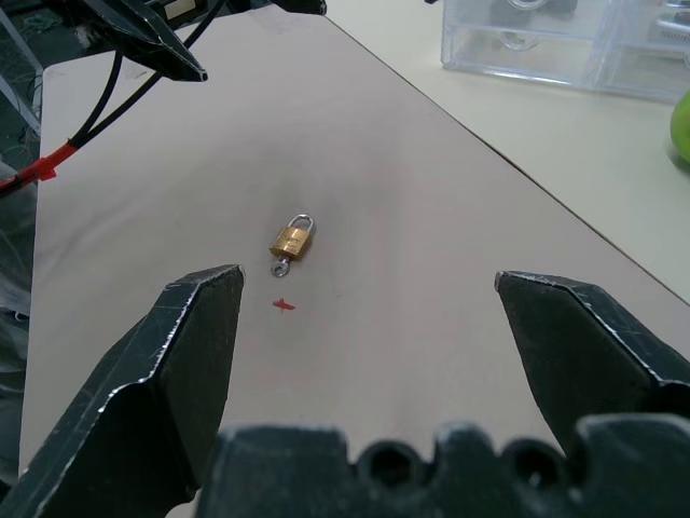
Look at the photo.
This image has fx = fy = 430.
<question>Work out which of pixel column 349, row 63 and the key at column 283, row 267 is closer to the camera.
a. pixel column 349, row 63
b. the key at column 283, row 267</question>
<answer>b.</answer>
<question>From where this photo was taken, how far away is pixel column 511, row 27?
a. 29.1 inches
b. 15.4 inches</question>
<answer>b.</answer>
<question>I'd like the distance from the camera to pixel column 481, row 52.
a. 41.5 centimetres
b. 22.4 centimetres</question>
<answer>a.</answer>
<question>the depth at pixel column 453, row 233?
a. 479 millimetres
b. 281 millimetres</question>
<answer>b.</answer>
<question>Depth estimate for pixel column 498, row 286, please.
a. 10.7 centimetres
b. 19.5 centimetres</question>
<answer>a.</answer>
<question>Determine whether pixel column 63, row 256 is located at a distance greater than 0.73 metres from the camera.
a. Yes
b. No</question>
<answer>b.</answer>
